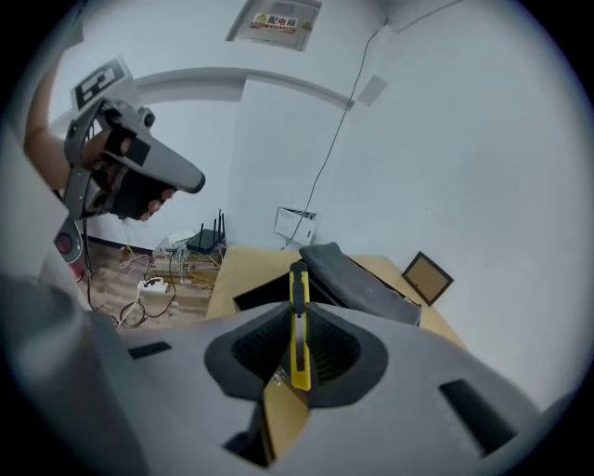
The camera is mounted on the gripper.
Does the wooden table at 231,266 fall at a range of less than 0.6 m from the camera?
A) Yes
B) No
A)
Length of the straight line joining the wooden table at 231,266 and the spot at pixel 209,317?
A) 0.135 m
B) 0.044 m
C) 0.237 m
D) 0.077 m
A)
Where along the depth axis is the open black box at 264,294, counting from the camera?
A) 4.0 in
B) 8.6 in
B)
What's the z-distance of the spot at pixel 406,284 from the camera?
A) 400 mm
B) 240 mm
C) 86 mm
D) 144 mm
A)
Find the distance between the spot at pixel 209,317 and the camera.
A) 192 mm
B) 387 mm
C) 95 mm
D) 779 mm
A)
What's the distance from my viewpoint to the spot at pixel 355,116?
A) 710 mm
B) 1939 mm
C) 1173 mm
A)
